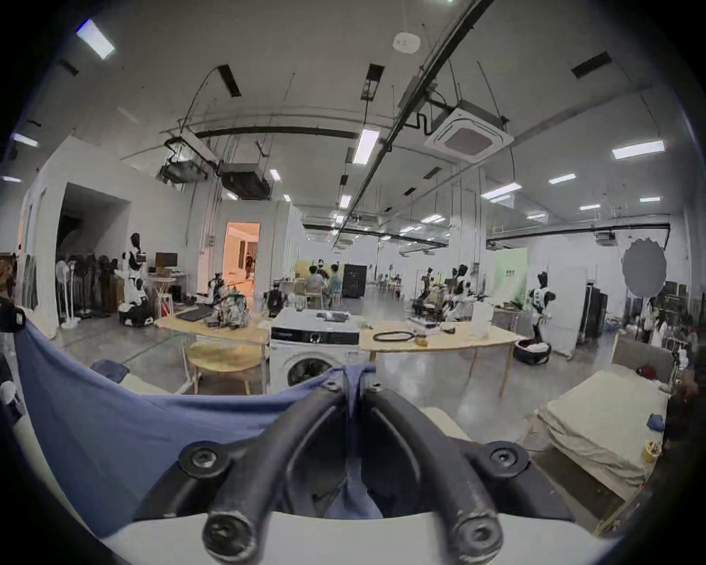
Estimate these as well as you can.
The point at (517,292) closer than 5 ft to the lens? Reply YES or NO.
NO.
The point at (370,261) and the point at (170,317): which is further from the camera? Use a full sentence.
Comparing the point at (170,317) and the point at (370,261), the more distant object is the point at (370,261).
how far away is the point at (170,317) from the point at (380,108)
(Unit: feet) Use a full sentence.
The direct distance between the point at (380,108) and the point at (170,317) works out to 15.7 ft.
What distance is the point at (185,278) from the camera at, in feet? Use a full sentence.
Measured from the camera, the point at (185,278) is 14.8 ft away.
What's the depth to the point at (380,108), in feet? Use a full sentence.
The point at (380,108) has a depth from the camera of 10.7 ft.
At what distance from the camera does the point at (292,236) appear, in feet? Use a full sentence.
In camera coordinates, the point at (292,236) has a depth of 22.8 ft.
